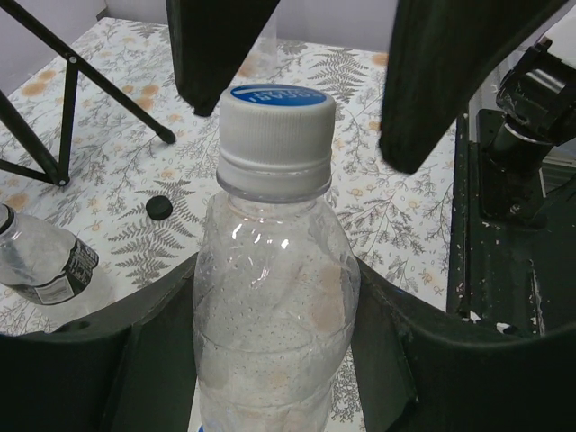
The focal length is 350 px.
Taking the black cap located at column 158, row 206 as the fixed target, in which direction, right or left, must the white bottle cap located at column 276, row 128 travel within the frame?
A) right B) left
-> B
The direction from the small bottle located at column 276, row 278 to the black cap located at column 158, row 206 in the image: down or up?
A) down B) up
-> B
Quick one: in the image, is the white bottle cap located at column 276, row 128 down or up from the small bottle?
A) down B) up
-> B
